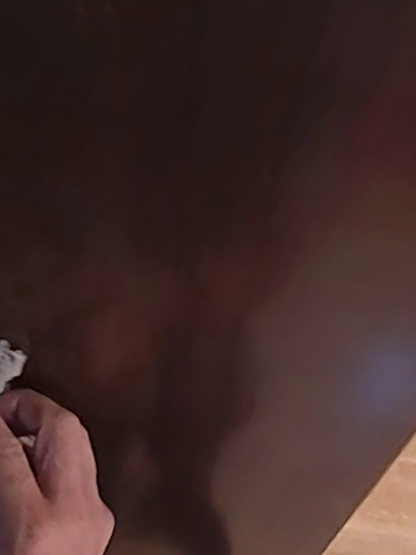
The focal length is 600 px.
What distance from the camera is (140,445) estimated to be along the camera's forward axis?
4.541 feet

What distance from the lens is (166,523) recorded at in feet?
4.457

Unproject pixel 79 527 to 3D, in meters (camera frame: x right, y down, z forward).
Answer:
(-0.063, 0.123, 0.273)

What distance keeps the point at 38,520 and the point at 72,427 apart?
0.175 feet

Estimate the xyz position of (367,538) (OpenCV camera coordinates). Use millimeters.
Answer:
(386, 645, 1425)

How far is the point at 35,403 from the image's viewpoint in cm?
30.5

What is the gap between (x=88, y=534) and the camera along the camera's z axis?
0.279m

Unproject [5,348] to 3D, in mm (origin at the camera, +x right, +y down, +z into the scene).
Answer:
(-106, 38, 299)

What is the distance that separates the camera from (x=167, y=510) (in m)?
1.367

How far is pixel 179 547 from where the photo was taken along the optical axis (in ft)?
4.361

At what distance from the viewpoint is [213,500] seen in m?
1.354

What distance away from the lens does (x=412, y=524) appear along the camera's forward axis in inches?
58.27

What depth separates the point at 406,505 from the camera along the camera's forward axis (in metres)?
1.512
